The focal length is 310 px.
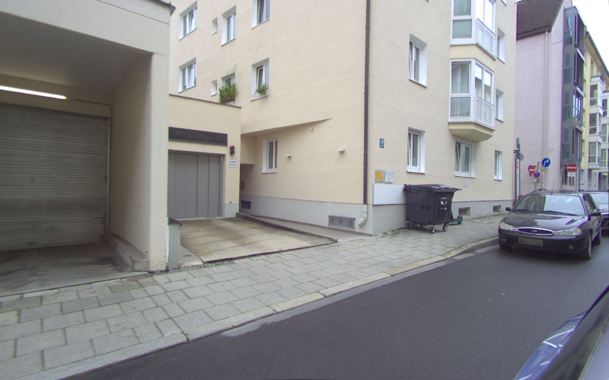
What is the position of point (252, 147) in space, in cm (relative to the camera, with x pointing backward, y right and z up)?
(-1349, -203, 161)

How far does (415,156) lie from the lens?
37.5 feet

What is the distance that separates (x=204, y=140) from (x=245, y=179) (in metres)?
3.90

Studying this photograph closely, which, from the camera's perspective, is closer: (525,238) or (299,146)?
(525,238)

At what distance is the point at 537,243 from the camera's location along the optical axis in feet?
22.4

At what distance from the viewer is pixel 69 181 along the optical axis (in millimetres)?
7987

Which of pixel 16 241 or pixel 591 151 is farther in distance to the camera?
pixel 591 151

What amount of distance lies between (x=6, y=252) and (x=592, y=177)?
41.7m

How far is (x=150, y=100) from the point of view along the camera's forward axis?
16.3 feet

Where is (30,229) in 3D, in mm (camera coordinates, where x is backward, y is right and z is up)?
(-7552, -6473, -995)

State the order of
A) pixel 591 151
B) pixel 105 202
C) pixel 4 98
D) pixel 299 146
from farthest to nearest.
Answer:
pixel 591 151 → pixel 299 146 → pixel 105 202 → pixel 4 98

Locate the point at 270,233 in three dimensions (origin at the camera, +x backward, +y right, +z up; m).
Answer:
(-8.21, -0.79, -1.18)

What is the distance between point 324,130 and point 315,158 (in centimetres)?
94

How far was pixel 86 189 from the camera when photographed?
8252 millimetres

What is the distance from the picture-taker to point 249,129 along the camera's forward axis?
1259 cm

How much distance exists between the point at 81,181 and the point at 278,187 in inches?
244

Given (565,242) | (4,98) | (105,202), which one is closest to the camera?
(565,242)

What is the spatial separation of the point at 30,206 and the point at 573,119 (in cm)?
3059

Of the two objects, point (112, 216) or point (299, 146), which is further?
point (299, 146)

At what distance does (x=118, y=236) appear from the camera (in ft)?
22.9

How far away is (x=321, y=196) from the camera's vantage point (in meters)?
10.0

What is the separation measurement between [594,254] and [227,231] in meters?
8.36

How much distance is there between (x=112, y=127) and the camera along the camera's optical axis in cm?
845
